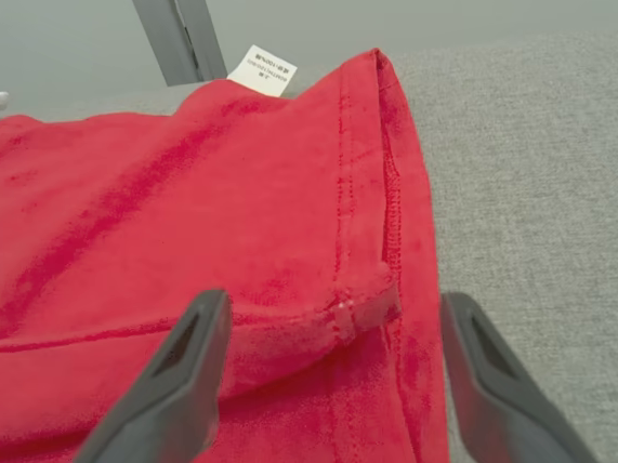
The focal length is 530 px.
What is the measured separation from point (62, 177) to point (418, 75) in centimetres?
17.8

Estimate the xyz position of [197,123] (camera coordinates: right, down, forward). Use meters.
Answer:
(-0.048, -0.047, 0.235)

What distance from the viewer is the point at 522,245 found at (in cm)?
16.6

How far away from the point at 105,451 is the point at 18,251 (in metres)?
0.149

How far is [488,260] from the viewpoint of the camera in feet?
0.540

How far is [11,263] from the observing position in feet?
0.615

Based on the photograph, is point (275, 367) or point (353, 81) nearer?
point (275, 367)

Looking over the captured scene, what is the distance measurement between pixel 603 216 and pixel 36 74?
2.147 ft

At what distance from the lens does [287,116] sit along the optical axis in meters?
0.236

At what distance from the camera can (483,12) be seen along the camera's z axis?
57.1cm

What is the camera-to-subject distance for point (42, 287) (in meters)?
0.181

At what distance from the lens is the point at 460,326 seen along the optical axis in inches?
3.58

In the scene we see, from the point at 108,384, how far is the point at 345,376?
5.9 centimetres

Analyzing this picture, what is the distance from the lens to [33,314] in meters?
0.173

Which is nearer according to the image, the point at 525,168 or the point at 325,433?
the point at 325,433

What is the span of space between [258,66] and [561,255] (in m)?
0.177

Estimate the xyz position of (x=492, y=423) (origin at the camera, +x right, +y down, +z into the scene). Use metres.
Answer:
(0.027, 0.028, 0.076)

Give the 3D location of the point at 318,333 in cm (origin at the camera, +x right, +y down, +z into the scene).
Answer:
(0.3, 2.5, 13.0)

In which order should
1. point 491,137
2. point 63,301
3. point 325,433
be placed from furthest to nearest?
1. point 491,137
2. point 63,301
3. point 325,433

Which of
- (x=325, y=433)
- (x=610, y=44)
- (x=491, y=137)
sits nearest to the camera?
(x=325, y=433)

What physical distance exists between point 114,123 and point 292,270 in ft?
0.478

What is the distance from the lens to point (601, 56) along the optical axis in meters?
0.261

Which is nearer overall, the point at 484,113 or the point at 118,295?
the point at 118,295
